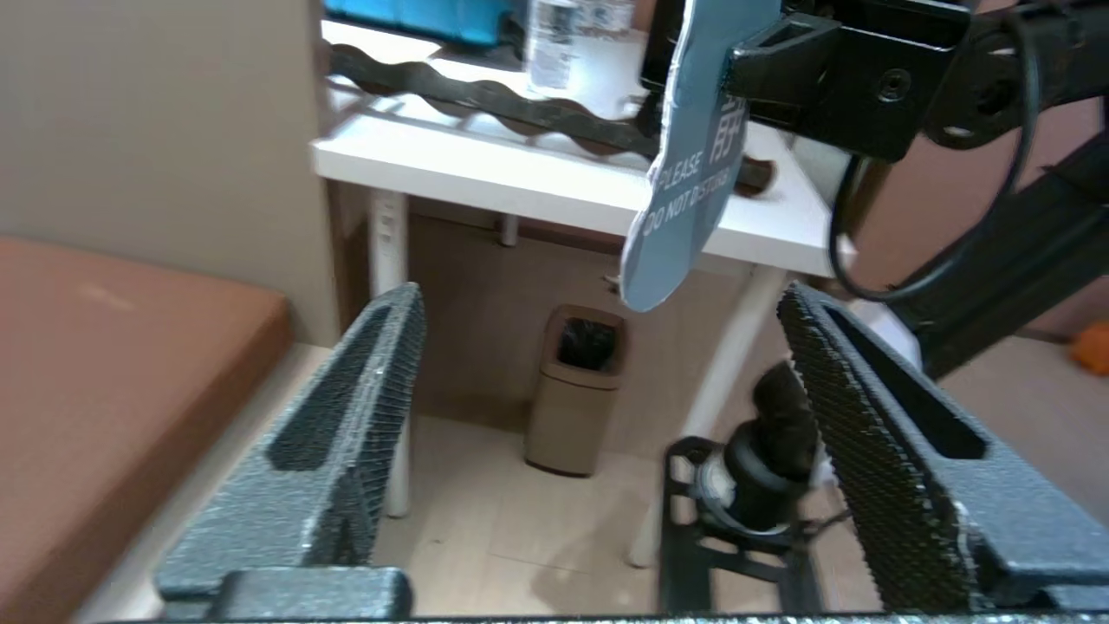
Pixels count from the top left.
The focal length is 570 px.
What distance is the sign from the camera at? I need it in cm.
Around 16.1 cm
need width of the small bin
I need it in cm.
Around 15.0 cm
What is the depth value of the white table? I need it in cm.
Around 60.4 cm
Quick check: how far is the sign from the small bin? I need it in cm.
Around 90.3 cm
